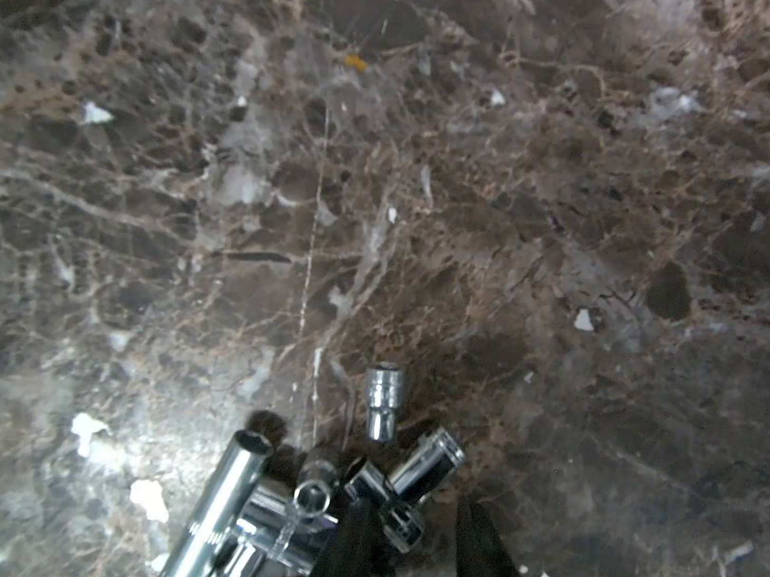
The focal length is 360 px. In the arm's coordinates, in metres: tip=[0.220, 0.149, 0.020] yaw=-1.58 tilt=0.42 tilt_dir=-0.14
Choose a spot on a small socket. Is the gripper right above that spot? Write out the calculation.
Small socket: pixel (403, 523)
Spot straight below the gripper: (410, 502)
Error right in the image ≈ -0.002 m
Error up in the image ≈ -0.006 m
Image right, in the arm's axes = (cos(yaw), sin(yaw)) = (cos(-1.58), sin(-1.58)) = (-0.009, -1.000)
Image up, in the arm's axes = (-sin(yaw), cos(yaw)) = (1.000, -0.009)
Move = error right * image right + error up * image up = -0.002 * (-0.009, -1.000) + (-0.006) * (1.000, -0.009) = (-0.006, 0.002) m
Goal = tip + move = (0.220, 0.149) + (-0.006, 0.002) = (0.214, 0.151) m
Length of the move = sqrt((-0.006)^2 + 0.002^2) = 0.006 m
Lined up (within 0.02 m)? 0.006 < 0.02, so yes
